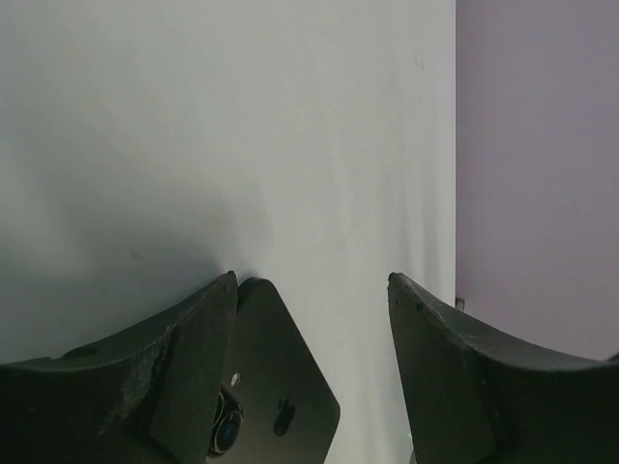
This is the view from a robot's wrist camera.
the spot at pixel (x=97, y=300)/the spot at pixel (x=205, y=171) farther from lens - The spot at pixel (x=205, y=171).
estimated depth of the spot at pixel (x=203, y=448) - 4.3 inches.
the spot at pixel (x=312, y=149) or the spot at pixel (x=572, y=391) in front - The spot at pixel (x=572, y=391).
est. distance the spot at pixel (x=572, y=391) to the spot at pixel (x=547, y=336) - 32.6 inches.
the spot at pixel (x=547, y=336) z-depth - 28.8 inches.
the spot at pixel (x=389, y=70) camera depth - 10.8 inches.
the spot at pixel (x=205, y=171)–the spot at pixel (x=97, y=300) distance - 2.1 inches.
